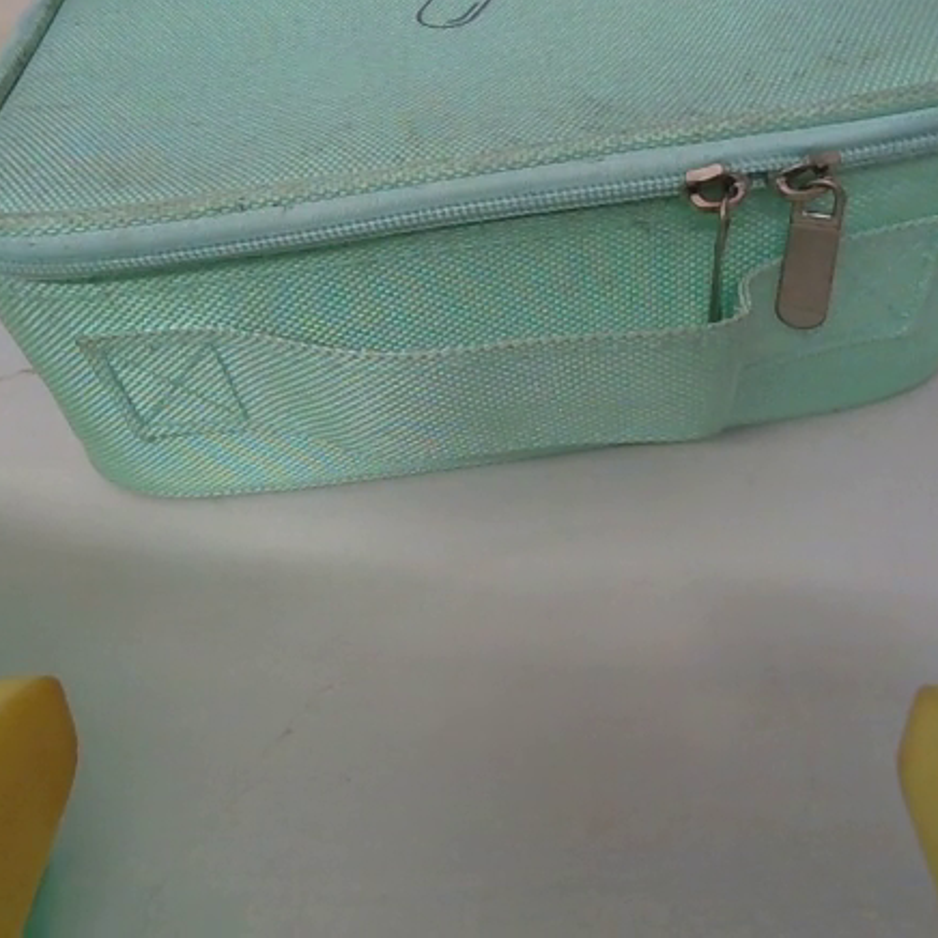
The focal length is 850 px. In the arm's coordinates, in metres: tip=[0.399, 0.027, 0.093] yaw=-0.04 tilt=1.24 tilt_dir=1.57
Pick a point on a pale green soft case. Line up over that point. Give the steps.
Pale green soft case: at (315, 190)
Spot straight below the gripper: (534, 916)
Gap right in the image ≈ -0.032 m
Gap up in the image ≈ 0.105 m
Image right, in the arm's axes = (cos(yaw), sin(yaw)) = (cos(-0.04), sin(-0.04)) = (0.999, -0.040)
Image up, in the arm's axes = (-sin(yaw), cos(yaw)) = (0.040, 0.999)
Move = gap right × image right + gap up × image up = -0.032 × (0.999, -0.040) + 0.105 × (0.040, 0.999) = (-0.028, 0.106) m
Goal = tip + move = (0.399, 0.027) + (-0.028, 0.106) = (0.371, 0.133) m
Distance to move = √((-0.028)² + 0.106²) = 0.110 m
Lined up before moving (within 0.02 m)? 0.110 ≥ 0.02, so no
